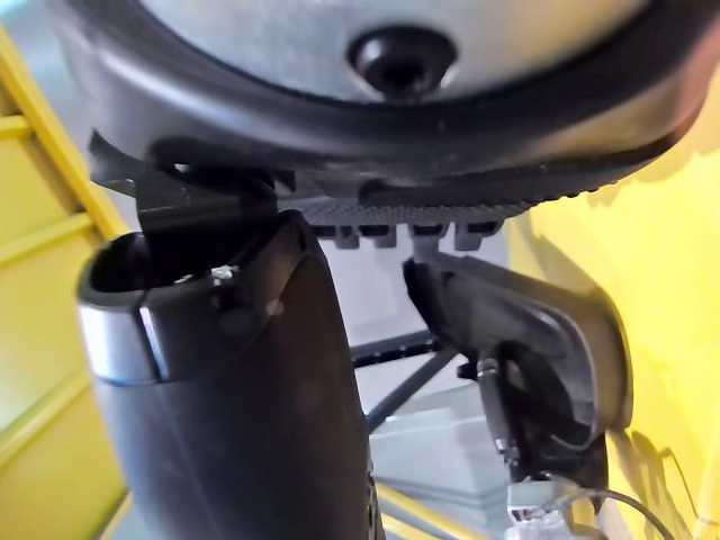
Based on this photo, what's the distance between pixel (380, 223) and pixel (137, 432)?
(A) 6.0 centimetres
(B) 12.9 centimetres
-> A
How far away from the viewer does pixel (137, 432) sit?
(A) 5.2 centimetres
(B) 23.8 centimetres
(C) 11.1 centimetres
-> A
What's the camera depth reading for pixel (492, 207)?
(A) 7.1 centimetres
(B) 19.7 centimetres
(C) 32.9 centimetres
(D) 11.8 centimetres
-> A
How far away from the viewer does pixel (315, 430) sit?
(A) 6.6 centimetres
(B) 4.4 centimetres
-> A
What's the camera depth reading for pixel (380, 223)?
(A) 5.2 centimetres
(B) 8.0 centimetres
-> B
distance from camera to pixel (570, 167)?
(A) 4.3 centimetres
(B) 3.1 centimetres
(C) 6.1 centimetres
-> C
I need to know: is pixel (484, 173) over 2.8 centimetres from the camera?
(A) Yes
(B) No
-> A
